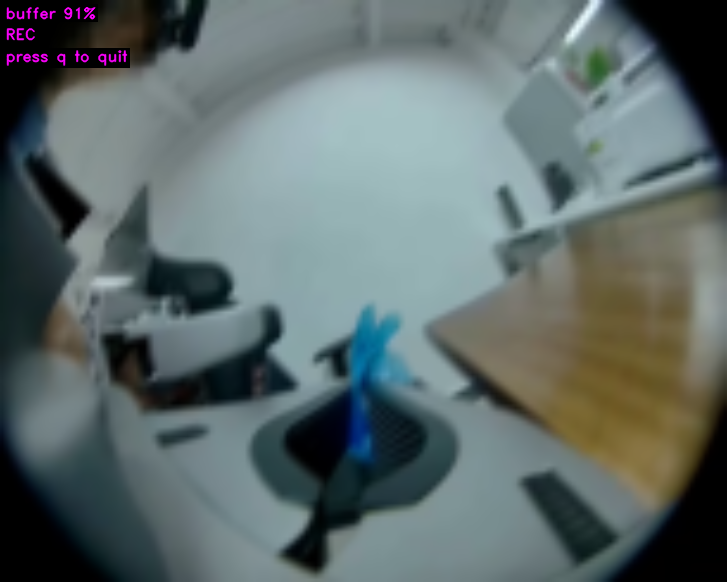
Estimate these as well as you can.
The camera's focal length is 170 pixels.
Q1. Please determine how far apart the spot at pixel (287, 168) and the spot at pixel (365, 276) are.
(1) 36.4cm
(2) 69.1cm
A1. 2

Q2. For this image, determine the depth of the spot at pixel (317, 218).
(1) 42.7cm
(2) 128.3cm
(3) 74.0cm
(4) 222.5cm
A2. 3

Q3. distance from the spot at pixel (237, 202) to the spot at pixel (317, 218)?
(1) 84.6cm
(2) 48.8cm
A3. 2

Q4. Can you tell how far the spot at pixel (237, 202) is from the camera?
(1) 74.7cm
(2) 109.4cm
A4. 1

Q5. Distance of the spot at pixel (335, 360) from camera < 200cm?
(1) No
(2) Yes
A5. 2

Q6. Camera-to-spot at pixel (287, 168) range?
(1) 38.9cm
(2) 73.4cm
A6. 2

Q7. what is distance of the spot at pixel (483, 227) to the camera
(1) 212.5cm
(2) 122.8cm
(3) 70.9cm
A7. 3

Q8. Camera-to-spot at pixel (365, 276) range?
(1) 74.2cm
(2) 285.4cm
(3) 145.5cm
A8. 1

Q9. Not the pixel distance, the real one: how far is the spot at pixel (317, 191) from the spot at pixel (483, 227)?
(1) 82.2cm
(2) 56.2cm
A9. 1

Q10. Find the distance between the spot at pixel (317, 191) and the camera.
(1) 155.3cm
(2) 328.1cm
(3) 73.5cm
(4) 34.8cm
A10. 3

